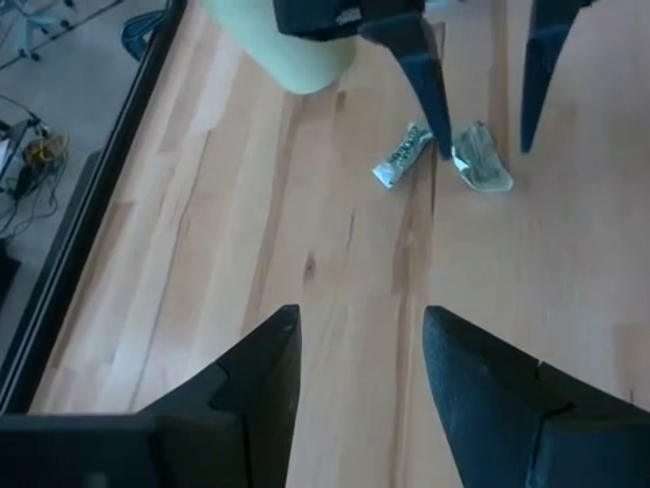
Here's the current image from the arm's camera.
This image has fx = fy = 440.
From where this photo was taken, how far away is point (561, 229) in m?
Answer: 0.227m
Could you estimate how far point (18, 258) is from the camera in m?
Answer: 2.277m
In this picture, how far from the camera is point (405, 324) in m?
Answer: 0.247m
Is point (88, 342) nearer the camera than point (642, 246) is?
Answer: no
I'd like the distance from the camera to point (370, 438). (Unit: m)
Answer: 0.230m
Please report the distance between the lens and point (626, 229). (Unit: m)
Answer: 0.212m
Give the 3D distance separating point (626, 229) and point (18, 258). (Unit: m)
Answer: 2.714m
